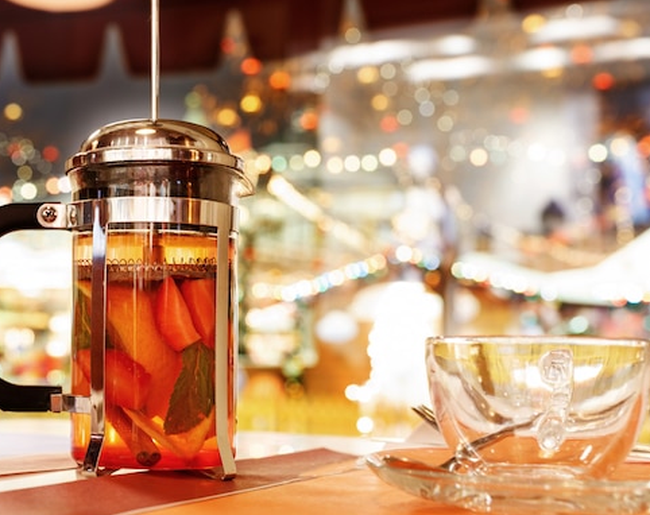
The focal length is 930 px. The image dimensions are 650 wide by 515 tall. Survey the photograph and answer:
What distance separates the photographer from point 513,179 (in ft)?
13.0

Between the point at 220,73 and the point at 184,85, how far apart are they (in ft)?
0.66

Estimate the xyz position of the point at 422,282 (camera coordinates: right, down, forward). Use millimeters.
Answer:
(405, 104, 3885)

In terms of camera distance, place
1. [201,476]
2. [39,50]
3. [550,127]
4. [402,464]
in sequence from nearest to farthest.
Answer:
1. [402,464]
2. [201,476]
3. [39,50]
4. [550,127]

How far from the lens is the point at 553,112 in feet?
12.8

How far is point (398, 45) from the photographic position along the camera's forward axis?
4.10 m

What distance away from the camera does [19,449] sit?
0.66 metres

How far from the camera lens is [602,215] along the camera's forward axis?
3.72m

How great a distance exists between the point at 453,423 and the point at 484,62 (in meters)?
3.70

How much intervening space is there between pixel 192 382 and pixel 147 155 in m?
0.13

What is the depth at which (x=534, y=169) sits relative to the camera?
3926mm

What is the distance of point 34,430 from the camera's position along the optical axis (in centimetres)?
89

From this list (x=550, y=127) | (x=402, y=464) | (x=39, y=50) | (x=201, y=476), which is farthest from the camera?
(x=550, y=127)

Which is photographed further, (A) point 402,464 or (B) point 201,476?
(B) point 201,476

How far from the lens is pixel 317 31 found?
388cm

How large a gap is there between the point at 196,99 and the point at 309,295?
1054 millimetres

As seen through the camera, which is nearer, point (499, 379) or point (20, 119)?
point (499, 379)

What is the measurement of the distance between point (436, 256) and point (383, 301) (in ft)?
0.94

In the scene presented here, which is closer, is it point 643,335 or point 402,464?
point 402,464

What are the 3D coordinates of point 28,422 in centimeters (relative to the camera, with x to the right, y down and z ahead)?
(-31, 17, 97)

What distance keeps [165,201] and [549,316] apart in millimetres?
3377

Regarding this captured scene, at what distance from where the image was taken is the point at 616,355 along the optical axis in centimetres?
46

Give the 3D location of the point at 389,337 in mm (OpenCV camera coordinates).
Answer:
(266, 334, 3893)
